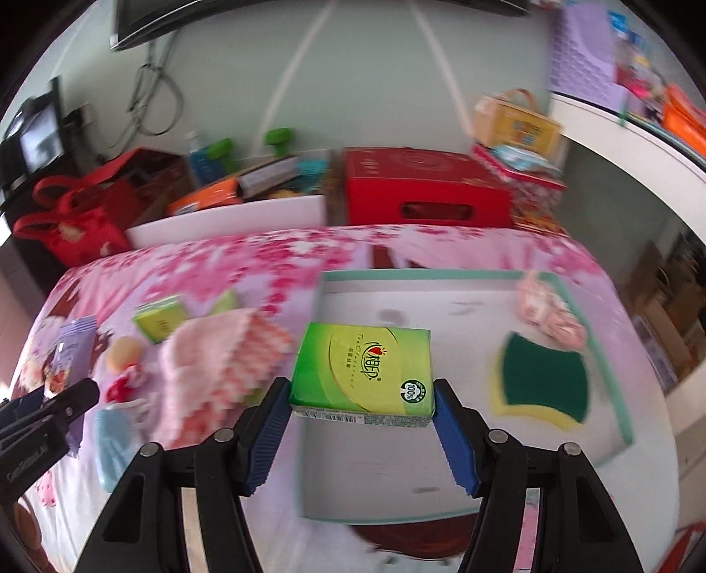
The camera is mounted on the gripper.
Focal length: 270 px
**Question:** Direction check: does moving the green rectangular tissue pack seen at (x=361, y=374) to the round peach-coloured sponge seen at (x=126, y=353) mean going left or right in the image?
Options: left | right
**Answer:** left

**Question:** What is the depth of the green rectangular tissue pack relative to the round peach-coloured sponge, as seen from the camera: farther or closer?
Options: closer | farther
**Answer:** closer

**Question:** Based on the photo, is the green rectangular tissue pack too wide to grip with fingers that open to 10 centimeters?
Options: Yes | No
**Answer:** No

